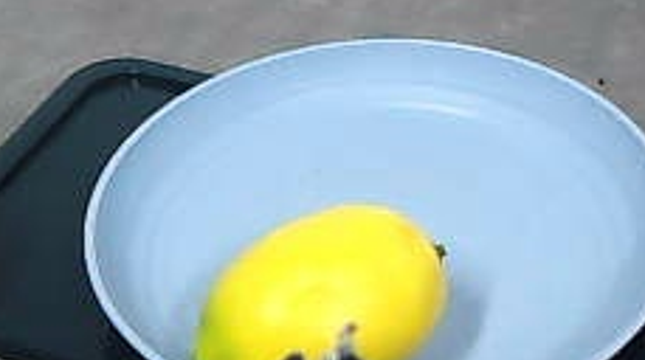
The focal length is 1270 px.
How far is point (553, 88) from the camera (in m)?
0.479
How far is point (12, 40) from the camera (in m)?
0.584
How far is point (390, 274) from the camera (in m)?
0.371
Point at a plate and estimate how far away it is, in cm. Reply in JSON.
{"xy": [528, 178], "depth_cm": 46.4}
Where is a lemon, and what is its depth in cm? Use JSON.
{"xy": [319, 293], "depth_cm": 36.5}
